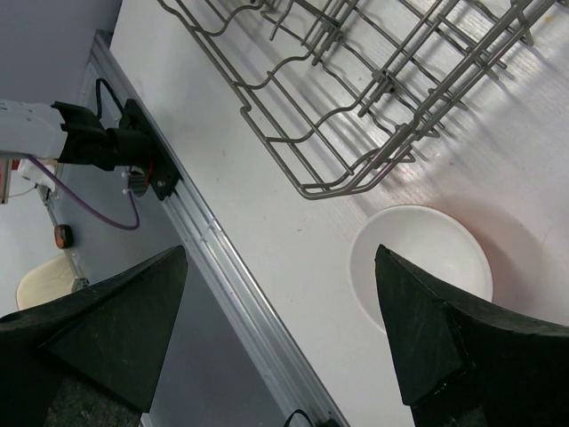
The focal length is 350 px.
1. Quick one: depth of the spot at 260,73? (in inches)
From the lens, the spot at 260,73 is about 17.0in away.
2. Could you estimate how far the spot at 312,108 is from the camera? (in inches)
The estimated depth of the spot at 312,108 from the camera is 15.3in.
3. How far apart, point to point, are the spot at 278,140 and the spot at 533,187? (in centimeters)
distance from the spot at 278,140 to the spot at 533,187 is roughly 20.9cm
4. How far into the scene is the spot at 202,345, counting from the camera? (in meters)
In this image, the depth of the spot at 202,345 is roughly 0.580m.
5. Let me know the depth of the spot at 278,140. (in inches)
The spot at 278,140 is at a depth of 12.4in.
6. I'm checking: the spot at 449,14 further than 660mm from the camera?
No.
